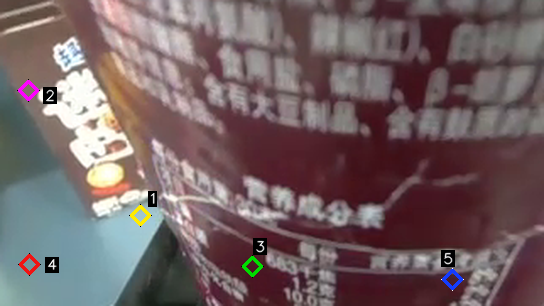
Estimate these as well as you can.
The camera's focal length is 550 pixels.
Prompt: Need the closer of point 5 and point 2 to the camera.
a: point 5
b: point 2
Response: a

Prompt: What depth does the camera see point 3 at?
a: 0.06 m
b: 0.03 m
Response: a

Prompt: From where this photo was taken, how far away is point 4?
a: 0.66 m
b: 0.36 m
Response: b

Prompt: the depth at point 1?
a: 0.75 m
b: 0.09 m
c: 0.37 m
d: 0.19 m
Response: c

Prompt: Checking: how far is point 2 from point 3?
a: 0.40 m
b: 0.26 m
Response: b

